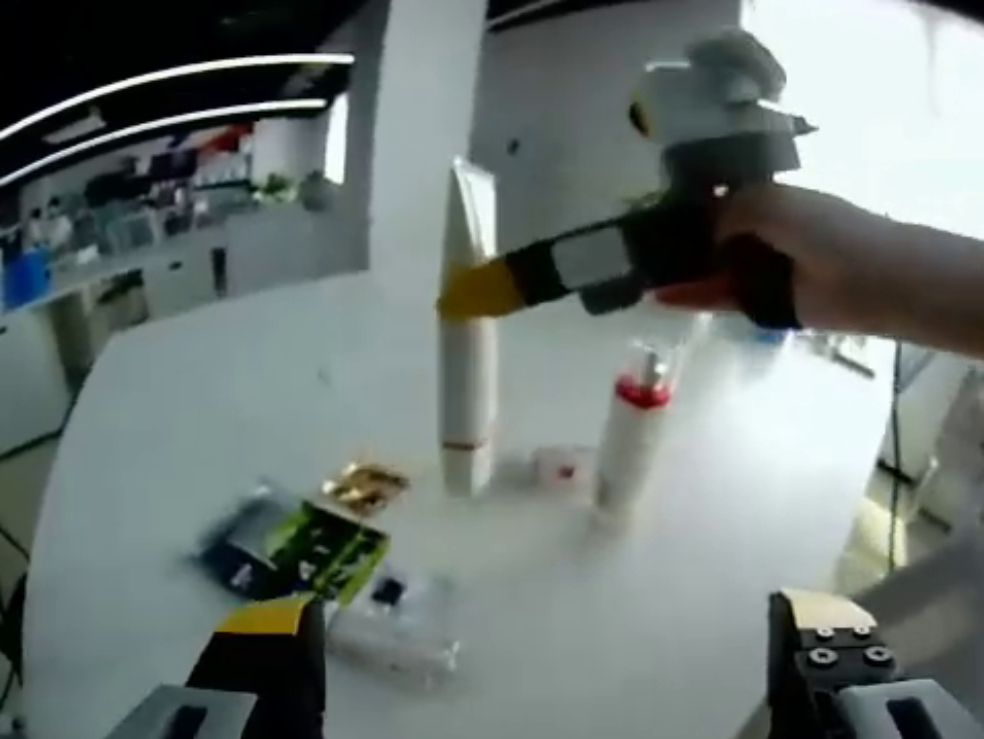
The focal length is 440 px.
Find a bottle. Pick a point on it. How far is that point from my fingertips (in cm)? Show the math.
Where the fingertips would meet: at (521, 582), depth ~ 12.4 cm
Bottle: at (643, 390), depth ~ 31.0 cm
Forward = object depth - fingertip depth = 31.0 - 12.4 = 18.6 cm
Right of the fingertips ~ 8.5 cm
Down from the fingertips ~ -6.8 cm
Straight-line distance = sqrt(forward**2 + right**2 + down**2) = sqrt(18.6**2 + 8.5**2 + (-6.8)**2) = 21.6 cm
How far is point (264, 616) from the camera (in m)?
0.08
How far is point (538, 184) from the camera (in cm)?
288.6
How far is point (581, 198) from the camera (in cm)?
271.1
